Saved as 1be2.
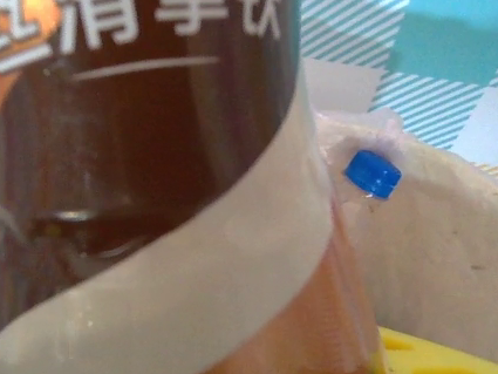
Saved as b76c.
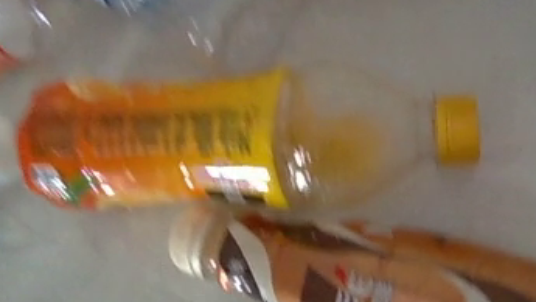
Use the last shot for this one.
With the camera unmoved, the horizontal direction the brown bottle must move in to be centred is left.
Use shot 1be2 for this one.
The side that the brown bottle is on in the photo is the left.
